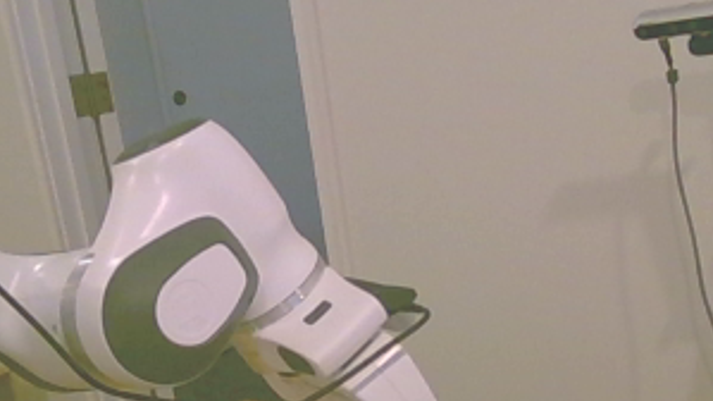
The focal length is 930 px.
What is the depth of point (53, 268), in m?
0.61
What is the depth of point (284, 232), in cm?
63.1
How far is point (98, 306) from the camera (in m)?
0.54
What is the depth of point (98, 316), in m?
0.54
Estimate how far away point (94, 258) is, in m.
0.57
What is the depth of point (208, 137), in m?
0.60
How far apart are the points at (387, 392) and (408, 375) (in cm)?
1.9
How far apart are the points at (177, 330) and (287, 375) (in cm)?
13.9
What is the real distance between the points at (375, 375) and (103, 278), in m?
0.18
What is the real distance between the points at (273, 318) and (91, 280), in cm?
12.7
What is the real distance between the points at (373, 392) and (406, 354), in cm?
3.5
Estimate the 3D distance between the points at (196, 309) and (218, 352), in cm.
3.4
